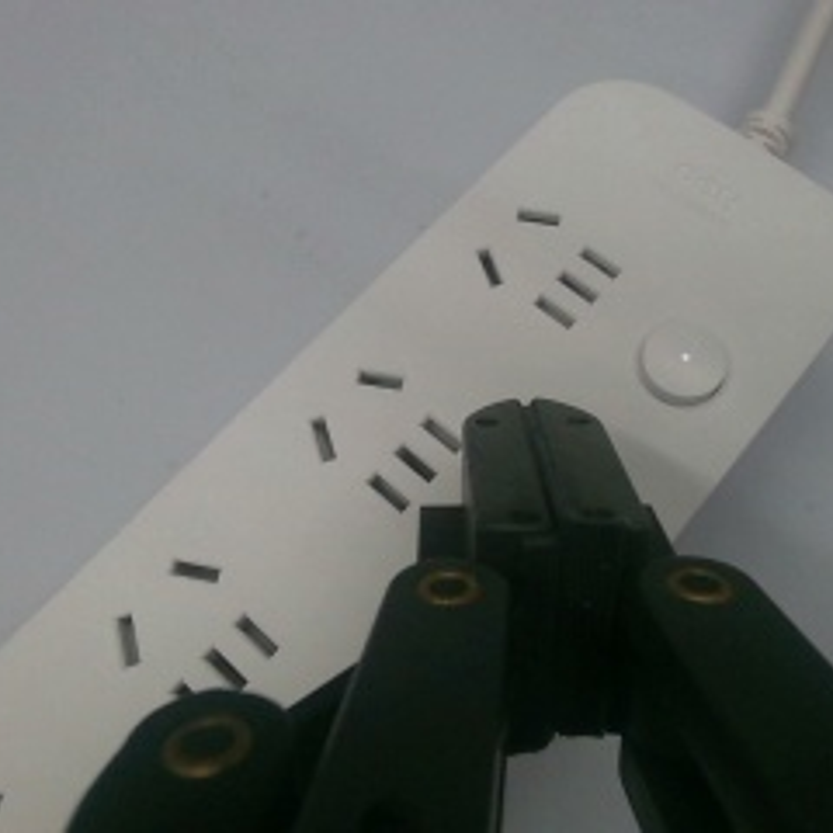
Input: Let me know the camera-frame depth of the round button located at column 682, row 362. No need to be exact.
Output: 12 centimeters.
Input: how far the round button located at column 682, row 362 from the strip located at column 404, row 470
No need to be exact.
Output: 5 centimeters.
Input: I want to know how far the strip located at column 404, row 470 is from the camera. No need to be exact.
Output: 12 centimeters.
